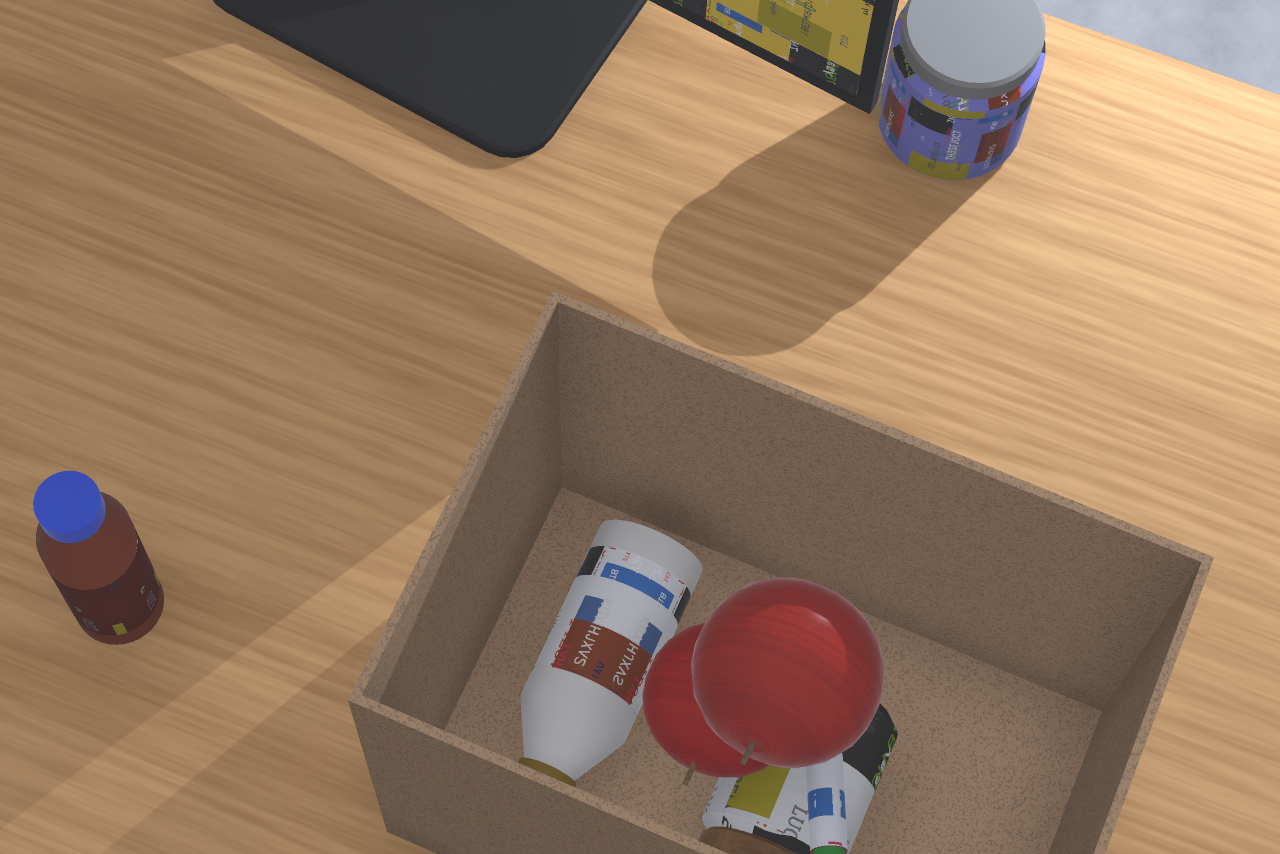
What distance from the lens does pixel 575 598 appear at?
121.2 centimetres

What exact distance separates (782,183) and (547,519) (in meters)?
0.231

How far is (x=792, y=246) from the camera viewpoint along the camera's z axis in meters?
1.342

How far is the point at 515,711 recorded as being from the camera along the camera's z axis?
1.237 m

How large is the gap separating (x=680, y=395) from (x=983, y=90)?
0.270 m

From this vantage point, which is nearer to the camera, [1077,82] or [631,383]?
[631,383]

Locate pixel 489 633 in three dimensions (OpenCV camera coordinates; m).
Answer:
(-0.074, 0.102, 1.248)

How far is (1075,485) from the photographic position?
50.89 inches

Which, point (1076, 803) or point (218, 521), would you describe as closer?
point (1076, 803)

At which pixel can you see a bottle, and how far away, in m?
(604, 648), 1.193 m

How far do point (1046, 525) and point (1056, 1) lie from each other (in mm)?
1442

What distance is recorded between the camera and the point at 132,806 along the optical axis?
1217 millimetres

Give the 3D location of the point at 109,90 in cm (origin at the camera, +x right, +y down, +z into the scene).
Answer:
(-28.8, -18.3, 137.0)

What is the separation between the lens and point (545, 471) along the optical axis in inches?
48.01

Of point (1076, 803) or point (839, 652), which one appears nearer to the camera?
point (839, 652)

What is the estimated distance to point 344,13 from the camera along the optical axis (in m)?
1.381

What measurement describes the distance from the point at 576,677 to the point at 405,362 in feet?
0.710

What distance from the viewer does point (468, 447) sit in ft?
4.244
